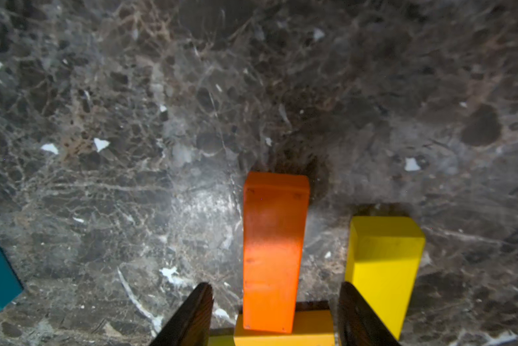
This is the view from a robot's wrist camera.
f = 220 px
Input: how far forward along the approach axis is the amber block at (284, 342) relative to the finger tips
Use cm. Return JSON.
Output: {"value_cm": 1.1}
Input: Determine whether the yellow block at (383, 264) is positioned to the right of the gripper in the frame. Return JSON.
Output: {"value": true}
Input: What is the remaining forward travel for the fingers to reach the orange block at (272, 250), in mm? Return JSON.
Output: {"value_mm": 16}
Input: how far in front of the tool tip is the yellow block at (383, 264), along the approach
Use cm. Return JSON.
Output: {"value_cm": 1.2}
